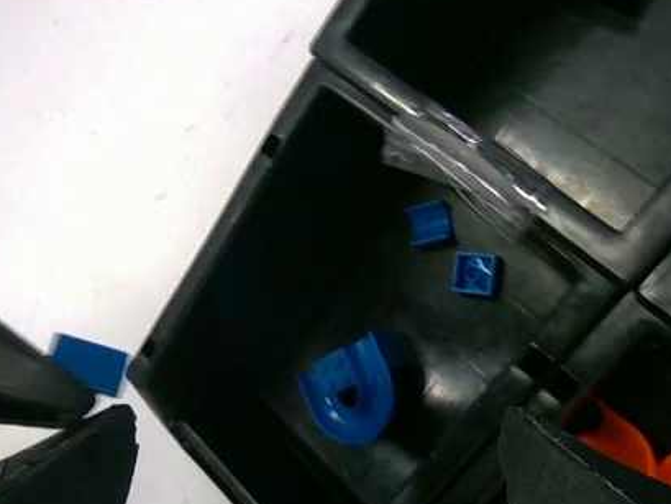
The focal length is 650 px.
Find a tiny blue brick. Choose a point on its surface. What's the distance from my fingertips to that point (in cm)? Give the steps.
Where the fingertips would meet: at (314, 421), depth ≈ 14.9 cm
Tiny blue brick: at (97, 365), depth ≈ 13.6 cm
Ahead = object depth − fingertip depth = 13.6 − 14.9 = -1.3 cm
Right of the fingertips ≈ -4.5 cm
Down from the fingertips ≈ -1.3 cm
Distance = √(ahead² + right² + down²) = √((-1.3)² + (-4.5)² + (-1.3)²) = 4.9 cm
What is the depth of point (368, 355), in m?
0.26
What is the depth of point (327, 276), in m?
0.29
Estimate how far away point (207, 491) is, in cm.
33.5
